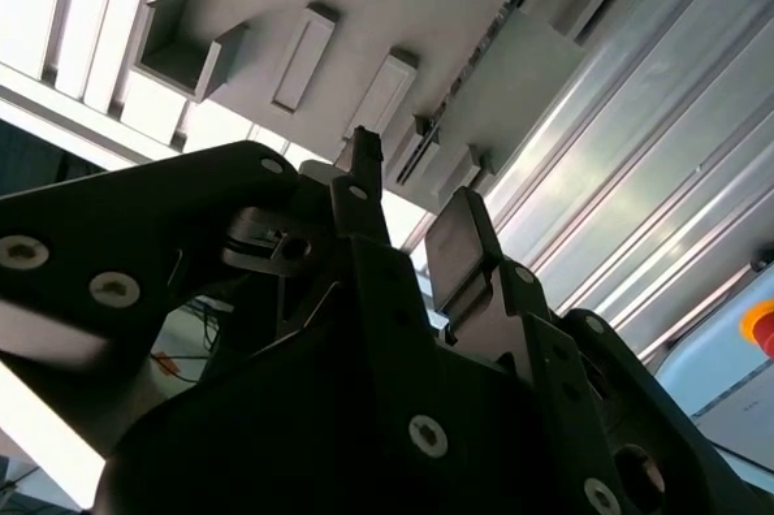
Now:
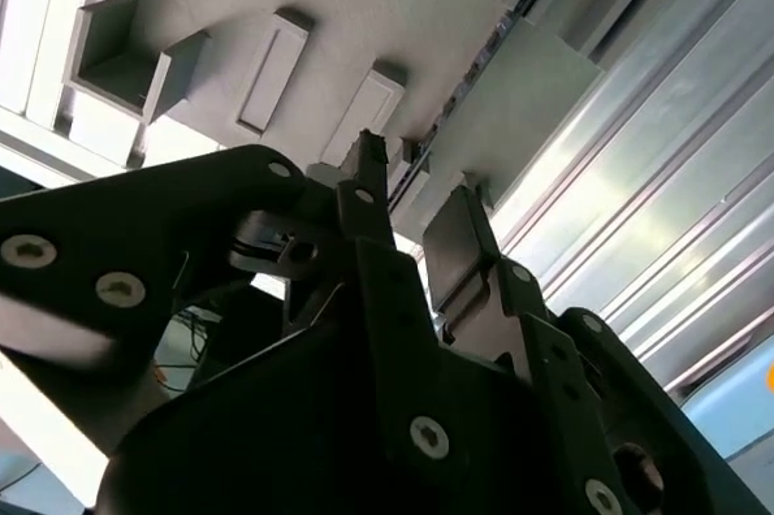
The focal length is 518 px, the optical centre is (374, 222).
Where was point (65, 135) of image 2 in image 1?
[117, 119]
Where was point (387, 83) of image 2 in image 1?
[402, 67]
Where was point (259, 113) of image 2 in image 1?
[291, 95]
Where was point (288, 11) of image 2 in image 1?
[317, 5]
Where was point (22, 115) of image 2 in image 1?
[80, 100]
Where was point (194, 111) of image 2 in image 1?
[234, 94]
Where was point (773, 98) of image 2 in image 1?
[737, 76]
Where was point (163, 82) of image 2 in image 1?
[213, 67]
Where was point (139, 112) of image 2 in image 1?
[193, 93]
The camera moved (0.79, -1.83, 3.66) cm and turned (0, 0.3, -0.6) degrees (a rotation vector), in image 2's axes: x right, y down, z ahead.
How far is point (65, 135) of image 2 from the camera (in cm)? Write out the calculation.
Same point in image 1: (117, 119)
Lens distortion: small
With the camera's turn undone = (117, 119) rotated by (0, -0.3, 0.6) degrees = (115, 116)
Shift in x = 115 - 65 = 50 px
Pixels from centre = 115 - 374 = -259 px
Depth = (focal length * move right - pixels from centre * move ahead) / shift = (518 * 0.79 - (-259) * 3.66) / 50 = (409.22 - (-947.94)) / 50 = 1357.16 / 50 = 27.1 cm
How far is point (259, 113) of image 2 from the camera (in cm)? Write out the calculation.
Same point in image 1: (291, 95)
Lens distortion: small
With the camera's turn undone = (291, 95) rotated by (0, -0.3, 0.6) degrees = (290, 94)
Shift in x = 290 - 259 = 31 px
Pixels from centre = 290 - 374 = -84 px
Depth = (focal length * move right - pixels from centre * move ahead) / shift = (518 * 0.79 - (-84) * 3.66) / 31 = (409.22 - (-307.44)) / 31 = 716.66 / 31 = 23.1 cm
